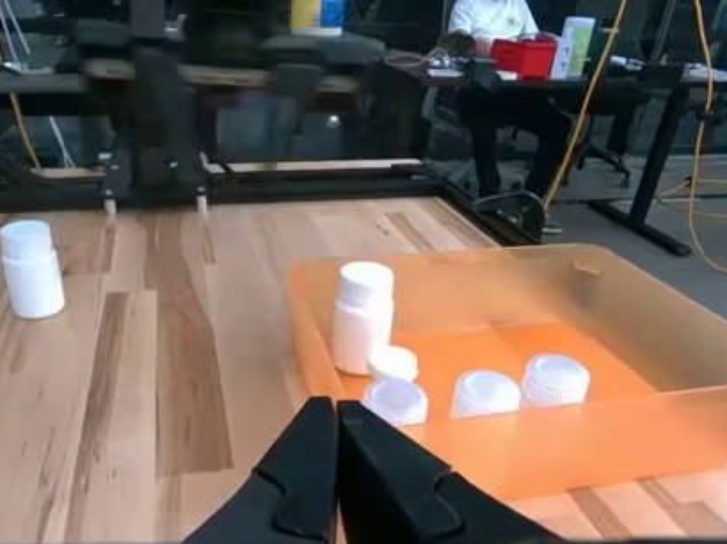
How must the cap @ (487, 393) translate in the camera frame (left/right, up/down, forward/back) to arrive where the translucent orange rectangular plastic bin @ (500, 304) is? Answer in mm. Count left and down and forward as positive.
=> -70, -50, 172
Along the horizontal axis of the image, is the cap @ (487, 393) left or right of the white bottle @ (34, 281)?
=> right
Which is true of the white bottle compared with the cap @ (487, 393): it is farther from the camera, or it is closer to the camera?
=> farther
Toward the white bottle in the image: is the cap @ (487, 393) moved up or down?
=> up
